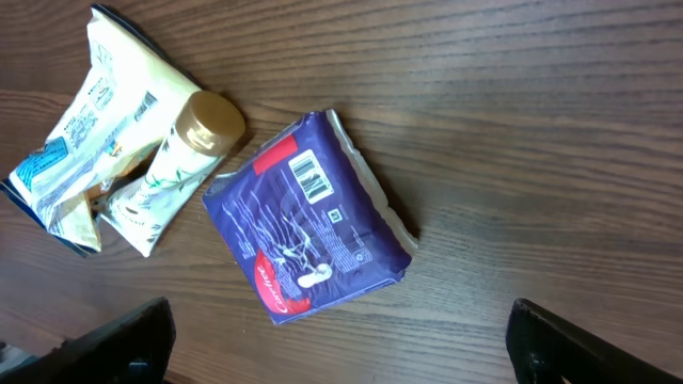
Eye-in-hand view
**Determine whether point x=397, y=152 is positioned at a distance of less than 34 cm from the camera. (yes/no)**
yes

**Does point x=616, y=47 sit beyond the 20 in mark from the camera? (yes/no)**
no

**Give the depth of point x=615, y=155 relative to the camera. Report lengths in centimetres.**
I'd estimate 21.4 cm.

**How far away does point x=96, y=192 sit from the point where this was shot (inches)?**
The depth is 12.7 in.

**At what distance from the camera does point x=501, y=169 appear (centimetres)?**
Point x=501, y=169 sits about 23.9 cm away.

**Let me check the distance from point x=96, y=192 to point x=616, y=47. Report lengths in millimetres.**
About 416 mm, straight-line.

